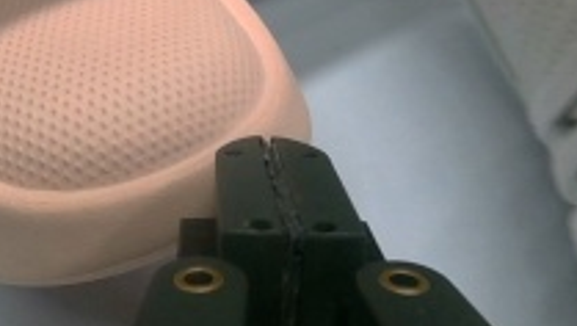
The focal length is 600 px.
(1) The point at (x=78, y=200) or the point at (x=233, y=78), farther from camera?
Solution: The point at (x=233, y=78).
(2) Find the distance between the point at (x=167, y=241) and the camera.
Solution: Approx. 4.0 inches.
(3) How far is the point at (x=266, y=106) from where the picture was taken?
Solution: Approx. 4.6 inches.
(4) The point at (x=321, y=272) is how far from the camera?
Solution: Approx. 3.2 inches.
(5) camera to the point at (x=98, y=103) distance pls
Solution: Approx. 4.1 inches.
